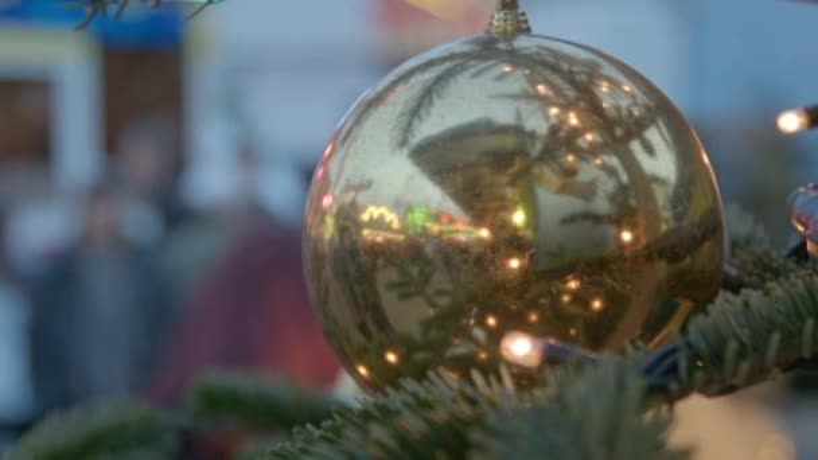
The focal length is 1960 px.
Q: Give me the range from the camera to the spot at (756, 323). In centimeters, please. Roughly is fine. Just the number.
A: 35
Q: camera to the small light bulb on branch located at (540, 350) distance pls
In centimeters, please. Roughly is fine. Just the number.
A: 35
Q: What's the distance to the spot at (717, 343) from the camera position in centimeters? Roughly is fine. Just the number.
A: 35
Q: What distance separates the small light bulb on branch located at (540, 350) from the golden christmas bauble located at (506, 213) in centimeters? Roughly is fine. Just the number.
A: 3
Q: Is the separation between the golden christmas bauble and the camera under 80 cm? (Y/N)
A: Y
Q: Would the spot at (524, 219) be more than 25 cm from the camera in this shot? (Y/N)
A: Y
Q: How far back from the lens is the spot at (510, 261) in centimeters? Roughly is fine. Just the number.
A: 37
